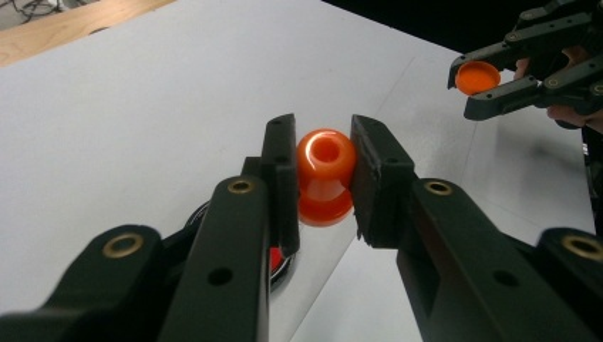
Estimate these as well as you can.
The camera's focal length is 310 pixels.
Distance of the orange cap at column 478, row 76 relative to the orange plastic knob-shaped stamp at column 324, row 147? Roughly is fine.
approx. 17 cm

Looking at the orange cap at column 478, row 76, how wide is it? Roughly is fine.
approx. 3 cm

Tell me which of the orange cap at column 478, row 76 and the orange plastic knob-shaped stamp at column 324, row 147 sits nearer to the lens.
the orange plastic knob-shaped stamp

